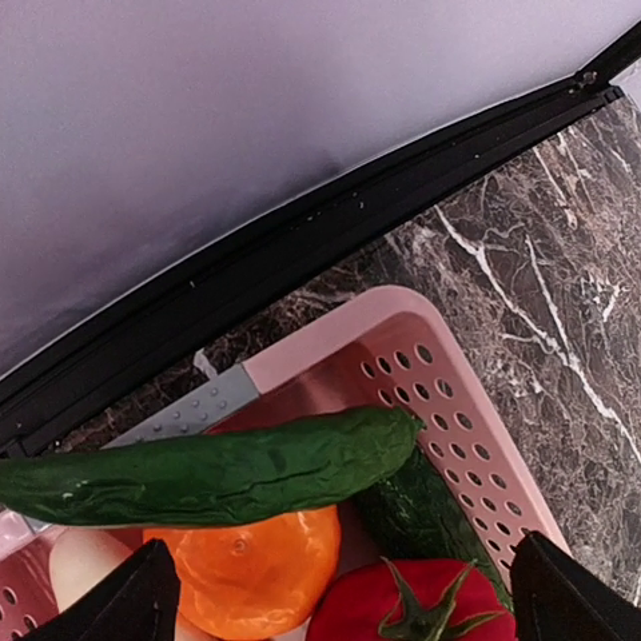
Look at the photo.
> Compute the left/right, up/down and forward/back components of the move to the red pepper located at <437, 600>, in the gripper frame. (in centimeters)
Move 3.3 cm right, 5.6 cm down and 2.3 cm forward.
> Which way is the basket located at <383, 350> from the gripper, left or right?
Right, no doubt.
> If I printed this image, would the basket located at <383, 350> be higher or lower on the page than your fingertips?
In the image, the basket located at <383, 350> appears higher than the fingertips.
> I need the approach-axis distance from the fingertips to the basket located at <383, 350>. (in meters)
0.099 m forward.
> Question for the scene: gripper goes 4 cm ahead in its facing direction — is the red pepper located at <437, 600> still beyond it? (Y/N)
N.
